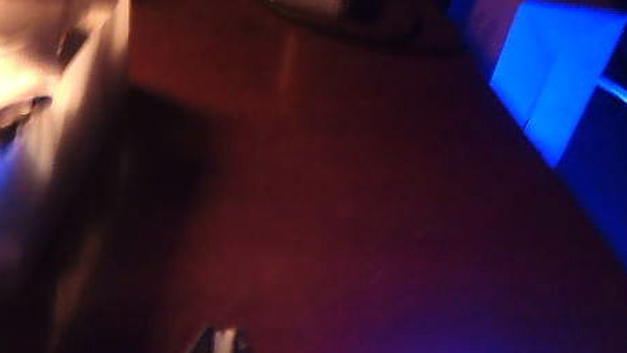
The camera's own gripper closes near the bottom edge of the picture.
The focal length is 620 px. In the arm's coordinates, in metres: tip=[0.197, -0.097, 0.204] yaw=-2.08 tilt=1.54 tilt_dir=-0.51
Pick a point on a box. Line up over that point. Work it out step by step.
Box: at (37, 113)
Going straight down, the gripper lands: below the image
Gap right in the image ≈ -0.098 m
Gap up in the image ≈ 0.181 m
Image right, in the arm's axes = (cos(yaw), sin(yaw)) = (cos(-2.08), sin(-2.08)) = (-0.487, -0.873)
Image up, in the arm's axes = (-sin(yaw), cos(yaw)) = (0.873, -0.487)
Move = gap right × image right + gap up × image up = -0.098 × (-0.487, -0.873) + 0.181 × (0.873, -0.487) = (0.206, -0.003) m
Target = tip + move = (0.197, -0.097) + (0.206, -0.003) = (0.403, -0.100) m
Distance to move = √(0.206² + (-0.003)²) = 0.206 m
Lined up to begin with (within 0.02 m)? 0.206 ≥ 0.02, so no
